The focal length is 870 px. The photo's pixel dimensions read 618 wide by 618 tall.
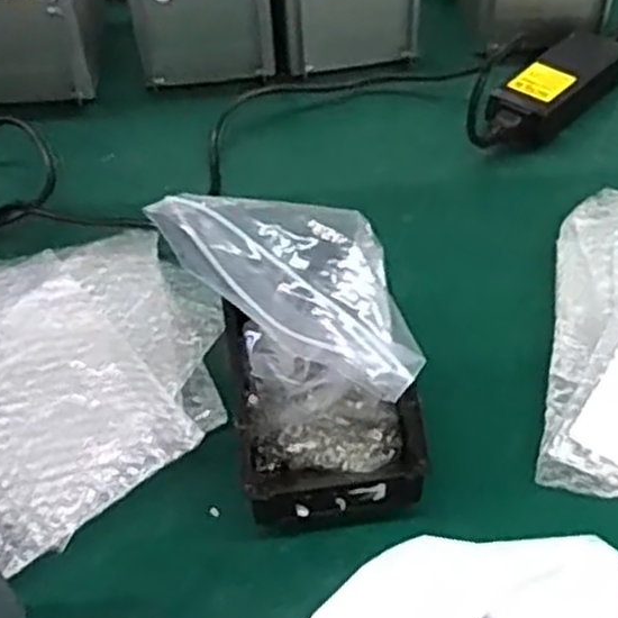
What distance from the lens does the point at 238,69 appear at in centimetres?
81.9

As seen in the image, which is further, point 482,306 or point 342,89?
point 342,89

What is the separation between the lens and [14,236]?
2.193 ft

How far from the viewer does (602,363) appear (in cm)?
54.2

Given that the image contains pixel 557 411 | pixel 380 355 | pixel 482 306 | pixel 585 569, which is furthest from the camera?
pixel 482 306

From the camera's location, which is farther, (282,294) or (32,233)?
(32,233)

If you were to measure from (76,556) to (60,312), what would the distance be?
0.585ft

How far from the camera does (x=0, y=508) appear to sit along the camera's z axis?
0.505 metres

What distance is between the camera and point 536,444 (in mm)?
526

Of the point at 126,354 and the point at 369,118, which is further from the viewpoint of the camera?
the point at 369,118

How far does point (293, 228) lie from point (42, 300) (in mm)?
233

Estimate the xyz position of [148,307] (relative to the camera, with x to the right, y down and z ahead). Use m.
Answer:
(-0.110, -0.001, 0.601)

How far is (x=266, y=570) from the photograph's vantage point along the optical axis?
1.570ft

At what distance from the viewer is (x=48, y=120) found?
81.6 centimetres

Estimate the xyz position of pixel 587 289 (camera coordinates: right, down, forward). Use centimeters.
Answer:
(18.8, -1.3, 59.1)

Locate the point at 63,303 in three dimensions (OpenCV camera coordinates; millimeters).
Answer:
(-170, -3, 606)

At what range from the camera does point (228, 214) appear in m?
0.476

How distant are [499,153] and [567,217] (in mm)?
99

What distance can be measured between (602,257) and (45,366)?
1.263 feet

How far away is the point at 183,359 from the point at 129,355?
3.6 cm

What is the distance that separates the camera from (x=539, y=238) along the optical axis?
2.126 feet

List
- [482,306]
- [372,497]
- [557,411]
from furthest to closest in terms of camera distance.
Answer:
[482,306] → [557,411] → [372,497]

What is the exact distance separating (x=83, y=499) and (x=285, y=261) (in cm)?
18.4
